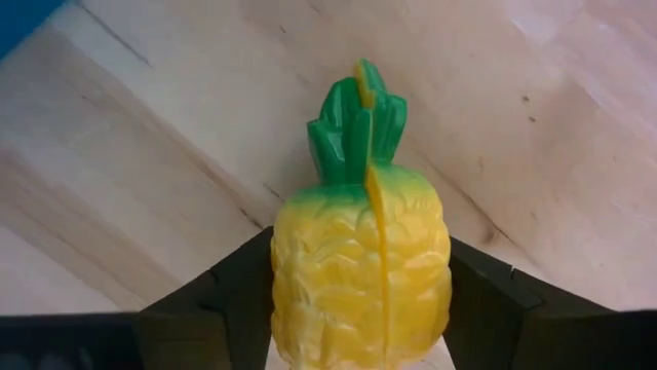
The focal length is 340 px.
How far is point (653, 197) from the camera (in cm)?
10.7
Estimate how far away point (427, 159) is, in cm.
10.9
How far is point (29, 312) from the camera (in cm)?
13.4
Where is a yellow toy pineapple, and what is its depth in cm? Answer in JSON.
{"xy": [359, 272], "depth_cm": 7.1}
